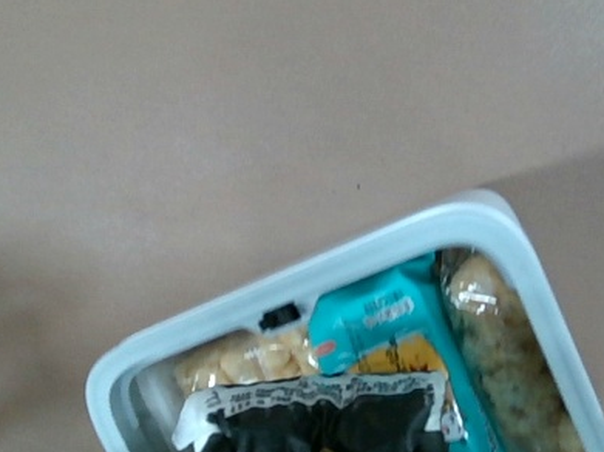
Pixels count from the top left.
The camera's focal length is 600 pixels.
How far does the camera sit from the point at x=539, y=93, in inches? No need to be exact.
10 in
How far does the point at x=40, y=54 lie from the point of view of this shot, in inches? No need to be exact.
13 in
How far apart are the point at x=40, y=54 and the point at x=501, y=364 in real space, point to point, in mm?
277 mm
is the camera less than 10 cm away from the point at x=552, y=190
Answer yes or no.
no
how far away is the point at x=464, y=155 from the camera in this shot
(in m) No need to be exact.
0.27 m
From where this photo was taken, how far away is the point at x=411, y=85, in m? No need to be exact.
0.27 m
